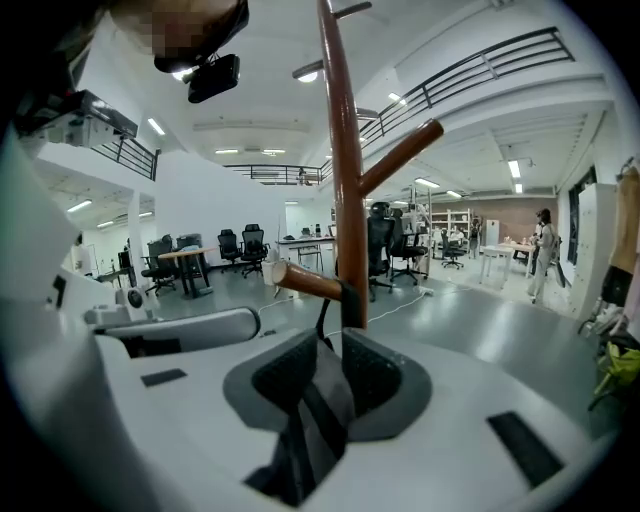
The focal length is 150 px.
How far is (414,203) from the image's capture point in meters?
2.405

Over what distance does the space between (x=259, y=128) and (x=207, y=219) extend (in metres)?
3.852

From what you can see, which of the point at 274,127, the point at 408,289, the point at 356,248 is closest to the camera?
the point at 356,248

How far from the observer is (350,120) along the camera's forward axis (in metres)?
0.127

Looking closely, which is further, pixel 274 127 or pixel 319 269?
pixel 274 127

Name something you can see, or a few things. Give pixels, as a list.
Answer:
- low peg (305, 282)

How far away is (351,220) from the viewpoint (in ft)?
0.473

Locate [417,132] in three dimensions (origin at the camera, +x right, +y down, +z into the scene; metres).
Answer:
(0.077, -0.101, 0.092)

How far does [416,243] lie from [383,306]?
148.0 cm

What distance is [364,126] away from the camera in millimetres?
3182

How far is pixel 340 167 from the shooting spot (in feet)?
0.455

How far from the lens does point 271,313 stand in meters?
1.605

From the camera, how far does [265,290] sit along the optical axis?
2.344 m

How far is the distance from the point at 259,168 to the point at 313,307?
5.584 meters

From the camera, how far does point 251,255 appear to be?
10.803 ft

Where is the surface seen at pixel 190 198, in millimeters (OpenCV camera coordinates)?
(-3621, -1518, 3171)

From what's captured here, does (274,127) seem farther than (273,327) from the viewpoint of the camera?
Yes

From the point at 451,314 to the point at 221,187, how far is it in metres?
5.592
